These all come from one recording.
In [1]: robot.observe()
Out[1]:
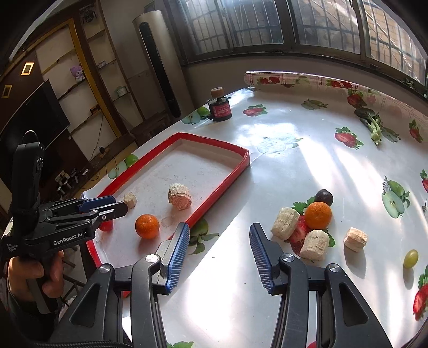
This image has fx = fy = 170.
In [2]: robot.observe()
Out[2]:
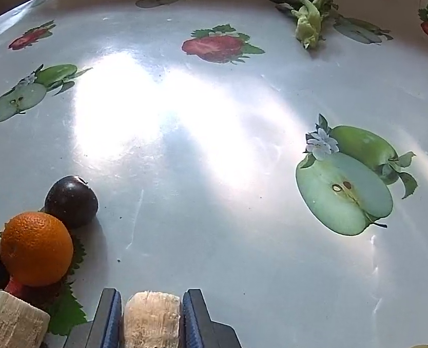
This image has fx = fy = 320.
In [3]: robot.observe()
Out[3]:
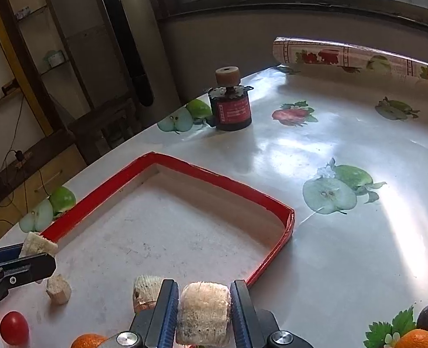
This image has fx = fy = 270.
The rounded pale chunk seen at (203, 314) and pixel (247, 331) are 1.0 inches apart.
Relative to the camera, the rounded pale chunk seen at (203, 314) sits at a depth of 3.8 inches.
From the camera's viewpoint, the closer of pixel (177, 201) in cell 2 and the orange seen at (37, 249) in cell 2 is the orange seen at (37, 249) in cell 2.
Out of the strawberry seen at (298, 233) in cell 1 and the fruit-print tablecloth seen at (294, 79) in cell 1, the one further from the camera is the fruit-print tablecloth.
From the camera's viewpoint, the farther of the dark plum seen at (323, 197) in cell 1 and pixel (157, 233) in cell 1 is pixel (157, 233) in cell 1.
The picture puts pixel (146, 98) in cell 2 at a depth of 8.8 inches.
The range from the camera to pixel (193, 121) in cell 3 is 16.9 inches.
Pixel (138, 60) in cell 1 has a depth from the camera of 54.1 inches.
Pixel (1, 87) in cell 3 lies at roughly 55.2 inches from the camera.
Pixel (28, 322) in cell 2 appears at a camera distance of 3.9 inches.
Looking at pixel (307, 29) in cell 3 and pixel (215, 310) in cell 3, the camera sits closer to pixel (215, 310) in cell 3.
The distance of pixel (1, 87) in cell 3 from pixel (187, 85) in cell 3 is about 58.1 inches.
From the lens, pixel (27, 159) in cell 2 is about 7.3 inches away.
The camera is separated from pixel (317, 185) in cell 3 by 10.9 inches.
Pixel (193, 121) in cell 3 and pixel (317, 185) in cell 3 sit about 9.1 inches from each other.
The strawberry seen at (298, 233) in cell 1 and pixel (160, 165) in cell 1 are 11.8 inches apart.
